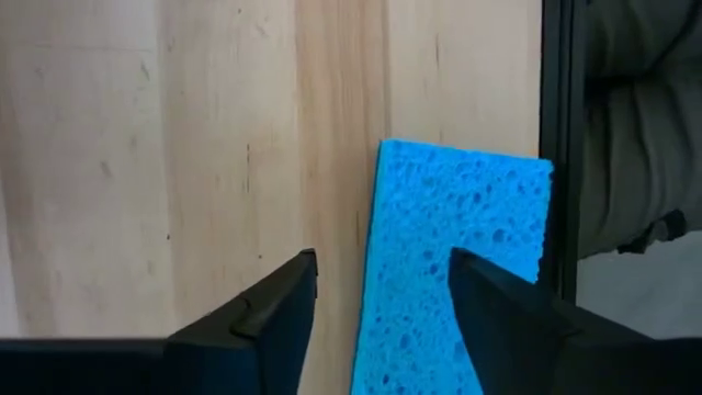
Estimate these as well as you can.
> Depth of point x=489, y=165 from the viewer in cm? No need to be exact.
11 cm or so.
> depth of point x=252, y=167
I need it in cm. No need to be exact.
Close to 11 cm.
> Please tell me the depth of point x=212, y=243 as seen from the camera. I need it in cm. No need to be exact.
Its depth is about 11 cm.
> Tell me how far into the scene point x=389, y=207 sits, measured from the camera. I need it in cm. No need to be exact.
Somewhere near 11 cm.
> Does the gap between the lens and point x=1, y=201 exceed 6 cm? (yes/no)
yes
